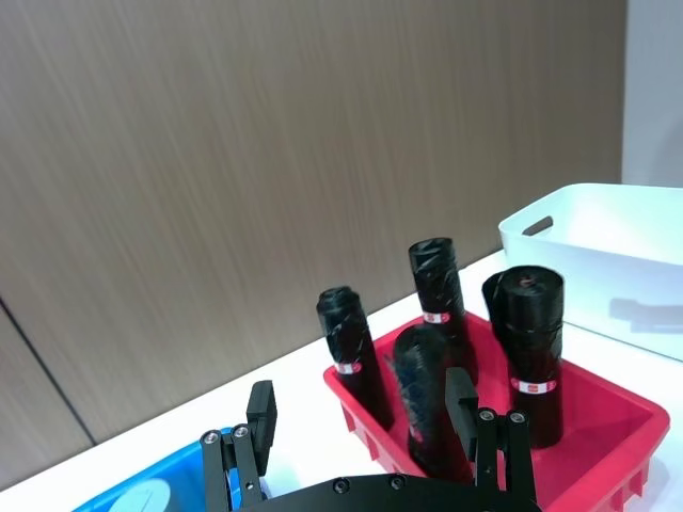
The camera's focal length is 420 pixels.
Q: Which one is farther, camera-wise: pixel [226, 491] or pixel [617, 410]? Answer in JSON.
A: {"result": "pixel [617, 410]"}
Q: Am I right that pixel [446, 283] is closer to the camera than pixel [587, 127], or not? Answer in JSON.
A: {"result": true}
Q: How far into the scene is pixel [333, 202], counting from the camera, in centimeters? Answer in JSON.
A: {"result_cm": 58.6}
Q: Estimate how far from the lens pixel [645, 235] is. (in centimeters) Answer in JSON.
A: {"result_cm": 57.1}
Q: I'm checking: pixel [316, 180] further than 100 centimetres from the camera? Answer in JSON.
A: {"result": false}
Q: how far pixel [446, 283] from pixel [645, 235]
(in centimeters) Answer in JSON.
A: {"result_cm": 34.7}
